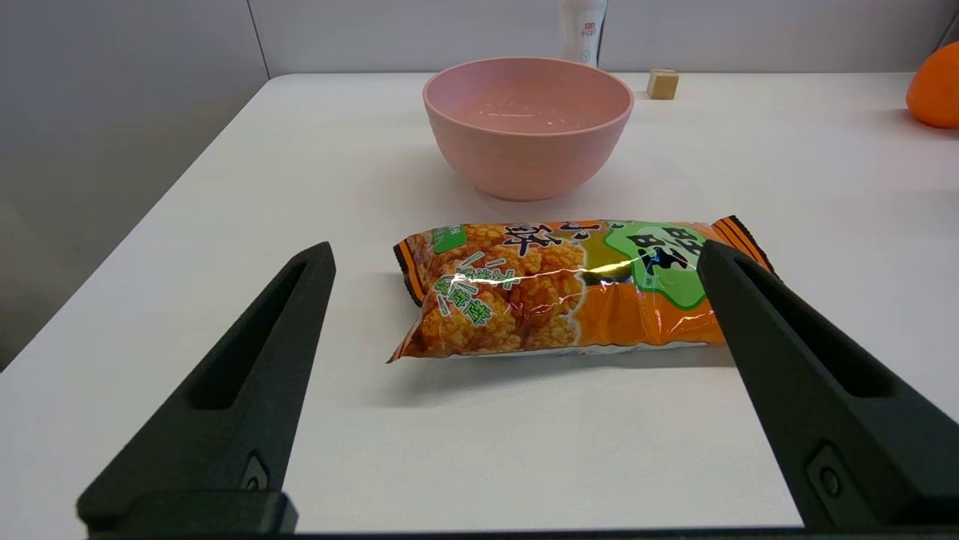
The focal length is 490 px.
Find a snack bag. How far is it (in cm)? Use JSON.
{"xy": [581, 287], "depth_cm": 23.3}
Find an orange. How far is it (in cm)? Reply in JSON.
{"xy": [933, 88], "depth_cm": 45.2}
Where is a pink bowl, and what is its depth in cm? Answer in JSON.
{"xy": [527, 113], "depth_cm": 41.4}
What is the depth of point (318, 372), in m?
0.248
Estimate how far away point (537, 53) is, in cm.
58.1
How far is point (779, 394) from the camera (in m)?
0.088
